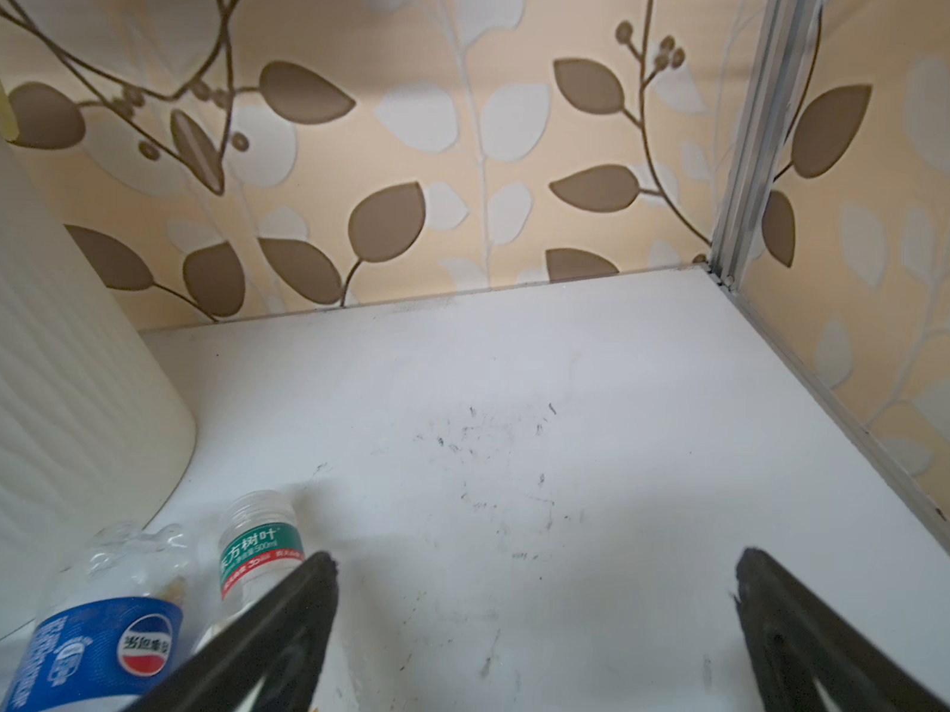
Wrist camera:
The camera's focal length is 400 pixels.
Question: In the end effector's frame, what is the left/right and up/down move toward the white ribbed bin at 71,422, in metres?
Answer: 0.280 left; 0.057 down

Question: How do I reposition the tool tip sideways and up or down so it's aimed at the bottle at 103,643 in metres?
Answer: 0.204 left; 0.113 down

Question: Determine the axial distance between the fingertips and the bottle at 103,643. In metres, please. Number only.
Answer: 0.048

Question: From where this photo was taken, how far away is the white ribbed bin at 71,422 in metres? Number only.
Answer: 0.242

